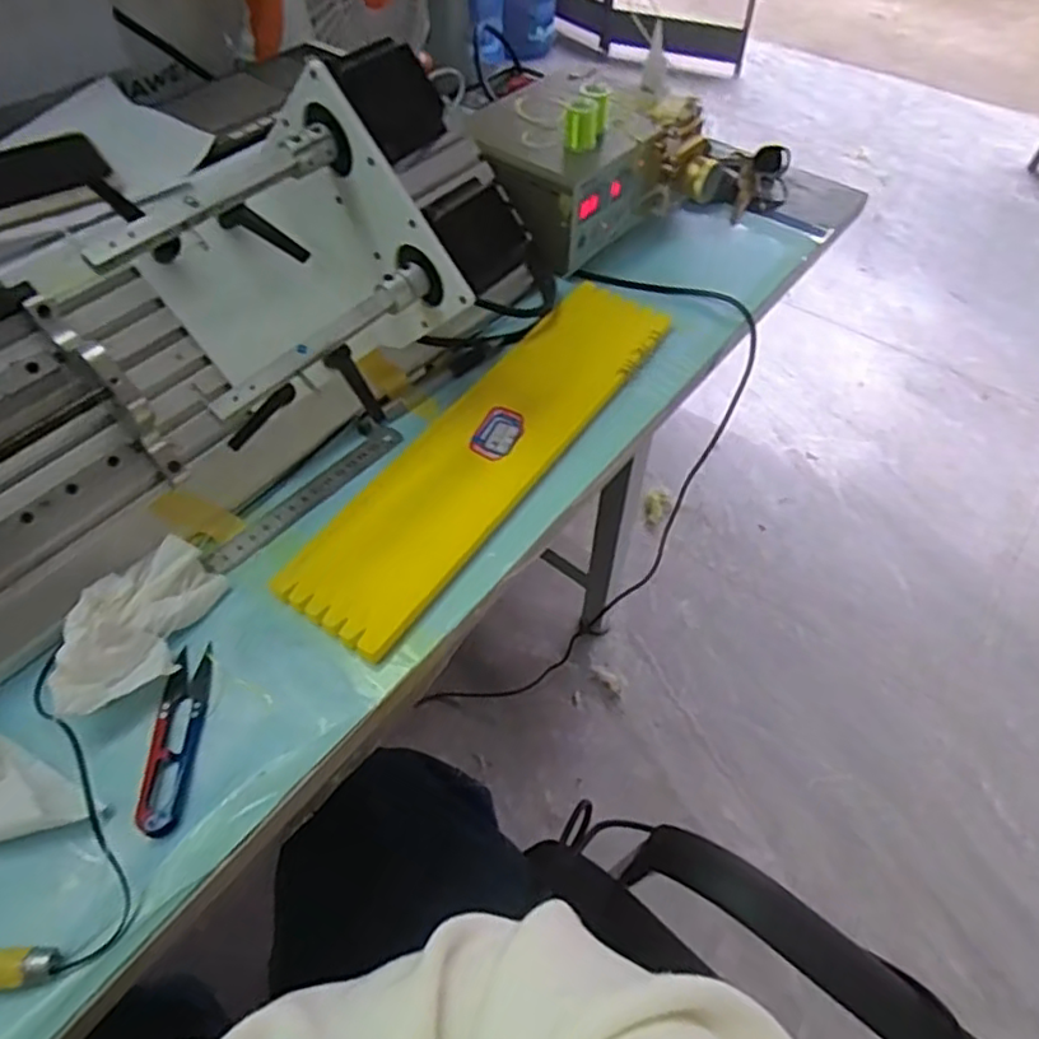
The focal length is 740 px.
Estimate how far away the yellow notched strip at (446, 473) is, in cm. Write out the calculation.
Endpoints: (320, 626), (642, 304)
Physical size ≈ 31.0 cm
Apparent size = sqrt((642 - 320)^2 + (626 - 304)^2) = 455 px
Distance = focal length * physical size / apparent size = 740 * 31.0 / 455 = 50.4 cm
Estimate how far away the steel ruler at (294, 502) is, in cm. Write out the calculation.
Endpoints: (209, 569), (395, 429)
Physical size ≈ 15.2 cm
Apparent size = sqrt((395 - 209)^2 + (569 - 429)^2) = 233 px
Distance = focal length * physical size / apparent size = 740 * 15.2 / 233 = 48.3 cm
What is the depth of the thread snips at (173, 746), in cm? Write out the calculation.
Endpoints: (209, 644), (162, 837)
Physical size ≈ 10.3 cm
Apparent size = sqrt((209 - 162)^2 + (837 - 644)^2) = 199 px
Distance = focal length * physical size / apparent size = 740 * 10.3 / 199 = 38.3 cm
